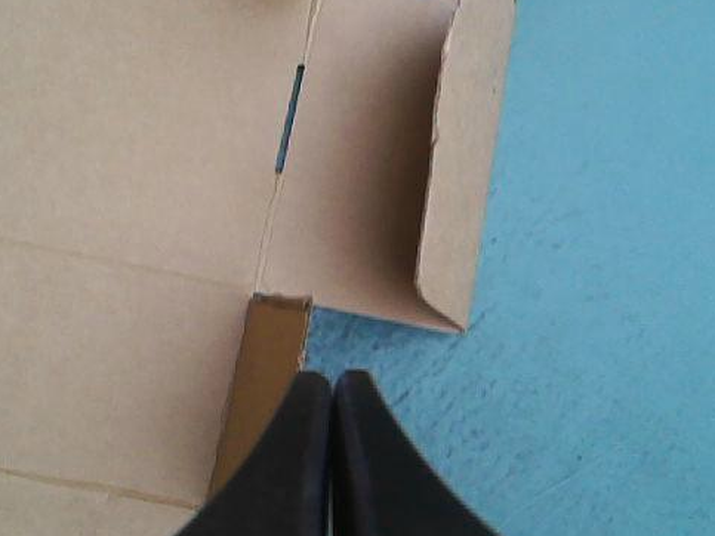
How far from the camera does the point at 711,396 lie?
0.379m

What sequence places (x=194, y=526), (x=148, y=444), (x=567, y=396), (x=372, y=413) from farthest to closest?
(x=567, y=396) > (x=148, y=444) > (x=372, y=413) > (x=194, y=526)

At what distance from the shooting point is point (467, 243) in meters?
0.344

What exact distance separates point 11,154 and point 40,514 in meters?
0.161

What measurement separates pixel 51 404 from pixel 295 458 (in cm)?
26.4

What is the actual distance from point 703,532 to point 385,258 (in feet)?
0.651

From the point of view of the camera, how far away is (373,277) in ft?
1.170

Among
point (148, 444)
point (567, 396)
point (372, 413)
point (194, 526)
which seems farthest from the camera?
point (567, 396)

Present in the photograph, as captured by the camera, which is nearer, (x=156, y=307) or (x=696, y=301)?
(x=156, y=307)

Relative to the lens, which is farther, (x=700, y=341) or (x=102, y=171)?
(x=700, y=341)

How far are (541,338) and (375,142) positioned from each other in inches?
4.99

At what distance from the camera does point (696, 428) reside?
1.229ft

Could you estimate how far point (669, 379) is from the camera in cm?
37.6

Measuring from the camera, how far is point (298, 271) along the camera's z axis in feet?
1.148

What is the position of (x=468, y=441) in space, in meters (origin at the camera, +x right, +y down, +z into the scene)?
(0.052, 0.081, 0.353)

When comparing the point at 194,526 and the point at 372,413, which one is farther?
the point at 372,413

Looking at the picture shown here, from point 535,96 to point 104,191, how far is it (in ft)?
0.741

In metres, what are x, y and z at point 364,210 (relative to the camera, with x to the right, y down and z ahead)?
(0.004, -0.028, 0.361)

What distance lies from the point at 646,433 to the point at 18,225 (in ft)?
1.027

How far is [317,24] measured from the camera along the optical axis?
0.373 meters

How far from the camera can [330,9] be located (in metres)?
0.375

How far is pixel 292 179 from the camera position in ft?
1.170

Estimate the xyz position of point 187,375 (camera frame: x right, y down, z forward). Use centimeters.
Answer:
(-7.8, 4.9, 33.3)
